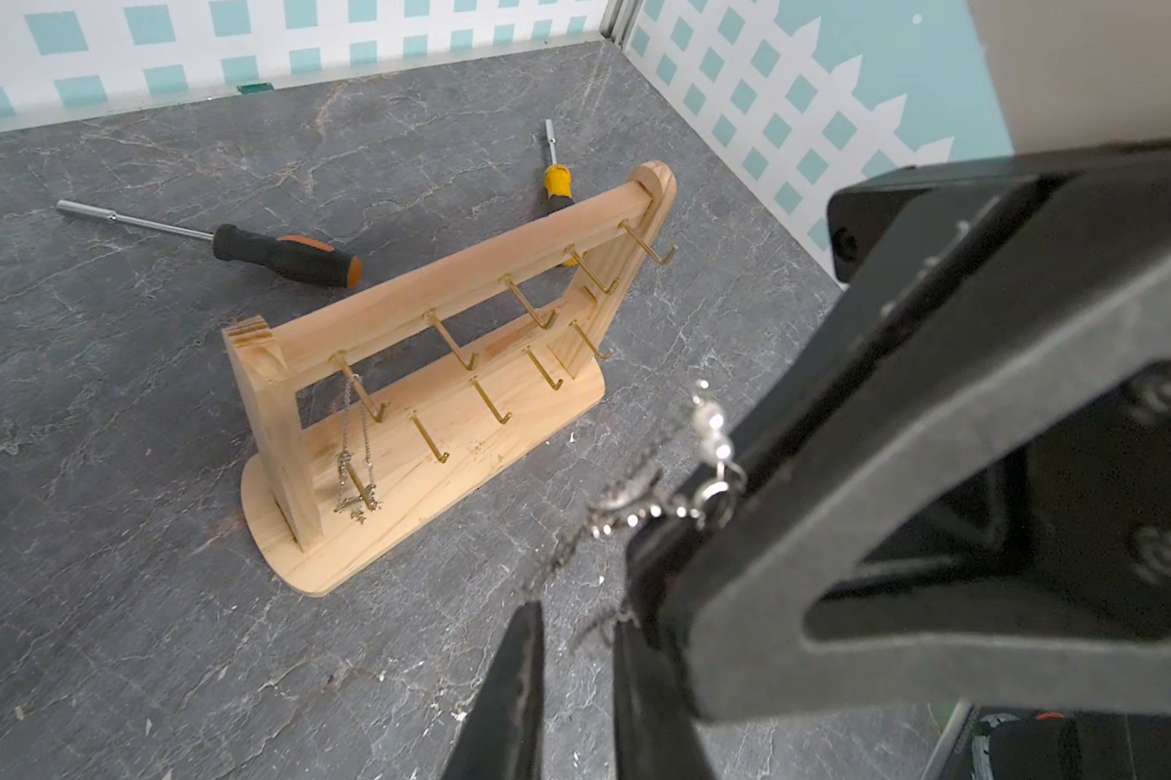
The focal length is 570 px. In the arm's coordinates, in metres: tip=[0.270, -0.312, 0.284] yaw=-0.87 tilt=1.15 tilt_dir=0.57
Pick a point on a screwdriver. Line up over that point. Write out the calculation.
Screwdriver: at (297, 257)
Where the gripper would land: (577, 643)
Offset right in the image ≈ -0.138 m
Offset up in the image ≈ 0.261 m
Image right, in the arm's axes = (cos(yaw), sin(yaw)) = (cos(-0.87), sin(-0.87)) = (0.645, -0.764)
Image up, in the arm's axes = (-sin(yaw), cos(yaw)) = (0.764, 0.645)
Move = offset right · image right + offset up · image up = -0.138 · (0.645, -0.764) + 0.261 · (0.764, 0.645) = (0.110, 0.274) m
Goal = tip + move = (0.270, -0.312) + (0.110, 0.274) = (0.380, -0.038) m
Length of the move = √(0.110² + 0.274²) = 0.295 m
Lined up to begin with (within 0.02 m)? 0.295 ≥ 0.02, so no
